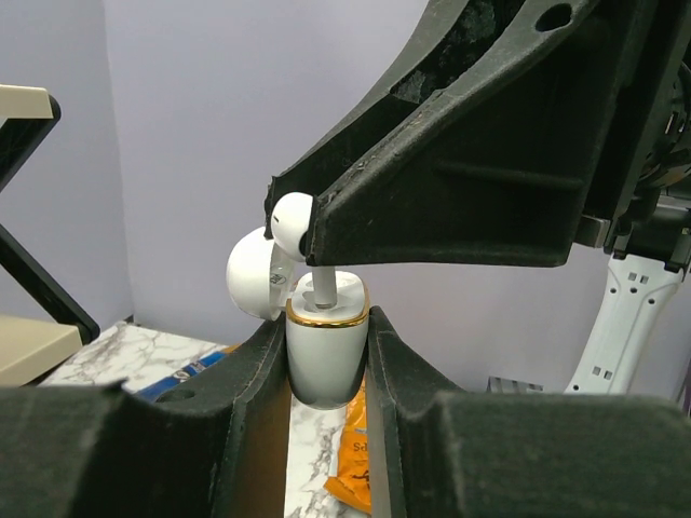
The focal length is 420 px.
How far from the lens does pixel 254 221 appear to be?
0.779 metres

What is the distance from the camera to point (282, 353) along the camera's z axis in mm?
107

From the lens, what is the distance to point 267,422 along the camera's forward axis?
0.086 m

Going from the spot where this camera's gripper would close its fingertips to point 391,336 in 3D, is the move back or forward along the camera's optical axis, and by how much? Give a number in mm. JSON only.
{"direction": "back", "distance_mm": 37}

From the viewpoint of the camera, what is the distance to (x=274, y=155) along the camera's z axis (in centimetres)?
73.0

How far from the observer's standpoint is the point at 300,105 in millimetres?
693

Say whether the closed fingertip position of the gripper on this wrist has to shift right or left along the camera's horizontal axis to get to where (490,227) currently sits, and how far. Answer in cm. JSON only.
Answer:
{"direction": "right", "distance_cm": 4.4}

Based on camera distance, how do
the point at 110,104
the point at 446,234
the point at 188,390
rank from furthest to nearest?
the point at 110,104 > the point at 446,234 > the point at 188,390

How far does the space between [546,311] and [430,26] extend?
2.185 feet

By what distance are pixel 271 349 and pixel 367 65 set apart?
0.639 m

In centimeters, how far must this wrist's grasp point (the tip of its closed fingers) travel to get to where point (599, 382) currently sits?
39.4

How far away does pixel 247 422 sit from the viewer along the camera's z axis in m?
0.068

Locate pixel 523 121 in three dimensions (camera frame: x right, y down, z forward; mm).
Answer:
(45, -37, 107)

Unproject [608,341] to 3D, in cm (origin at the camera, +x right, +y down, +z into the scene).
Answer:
(26.6, 7.9, 42.9)

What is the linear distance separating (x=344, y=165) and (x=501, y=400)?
0.092 metres

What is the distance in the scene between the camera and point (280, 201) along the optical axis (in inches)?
4.14

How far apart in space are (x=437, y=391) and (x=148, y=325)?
96.0cm

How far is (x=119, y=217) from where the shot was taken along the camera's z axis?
0.831 m

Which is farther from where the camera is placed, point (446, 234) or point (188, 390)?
point (446, 234)

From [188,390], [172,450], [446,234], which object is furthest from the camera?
[446,234]

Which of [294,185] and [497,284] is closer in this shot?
[294,185]

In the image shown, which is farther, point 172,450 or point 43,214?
point 43,214

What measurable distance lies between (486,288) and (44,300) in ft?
2.006

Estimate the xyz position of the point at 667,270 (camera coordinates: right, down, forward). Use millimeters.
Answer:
(316, 6, 413)

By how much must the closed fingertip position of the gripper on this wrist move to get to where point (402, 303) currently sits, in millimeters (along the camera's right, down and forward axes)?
(103, 52, 610)

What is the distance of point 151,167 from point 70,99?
16.3cm

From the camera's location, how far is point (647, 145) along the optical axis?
117 millimetres
